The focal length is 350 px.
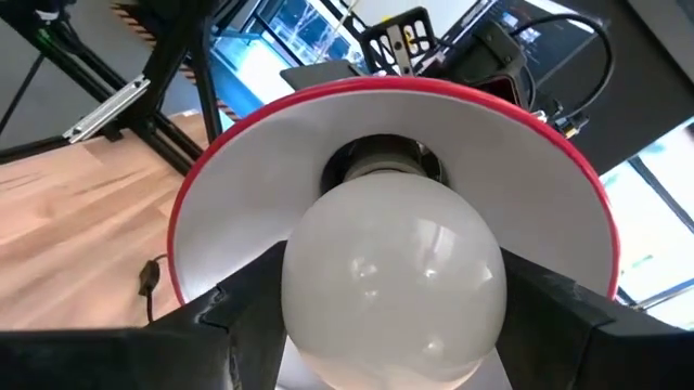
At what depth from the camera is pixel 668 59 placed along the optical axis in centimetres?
273.9

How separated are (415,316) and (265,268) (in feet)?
0.12

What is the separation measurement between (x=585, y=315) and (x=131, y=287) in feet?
1.76

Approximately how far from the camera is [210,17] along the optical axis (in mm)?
539

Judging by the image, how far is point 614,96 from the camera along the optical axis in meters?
2.90

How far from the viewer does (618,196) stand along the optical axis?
3.30 metres

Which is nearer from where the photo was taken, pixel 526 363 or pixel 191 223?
pixel 526 363

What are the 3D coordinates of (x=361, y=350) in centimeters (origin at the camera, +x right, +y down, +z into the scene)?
(0.2, 3.3, 7.5)

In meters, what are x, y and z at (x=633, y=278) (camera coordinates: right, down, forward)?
(2.857, 0.838, 3.546)

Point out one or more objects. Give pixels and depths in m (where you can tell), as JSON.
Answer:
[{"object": "white lightbulb", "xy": [396, 283], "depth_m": 0.075}, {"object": "socket", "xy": [382, 163]}]

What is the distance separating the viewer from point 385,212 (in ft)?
0.26

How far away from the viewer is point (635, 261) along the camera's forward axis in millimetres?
3481

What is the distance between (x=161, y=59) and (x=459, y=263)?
0.64m

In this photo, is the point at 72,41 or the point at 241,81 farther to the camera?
the point at 241,81

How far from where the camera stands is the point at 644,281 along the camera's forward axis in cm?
352.9

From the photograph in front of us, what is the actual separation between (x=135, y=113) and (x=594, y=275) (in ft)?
2.34

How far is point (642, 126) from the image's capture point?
2.98 meters

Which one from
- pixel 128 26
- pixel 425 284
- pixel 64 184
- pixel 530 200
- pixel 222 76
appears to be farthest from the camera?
pixel 222 76
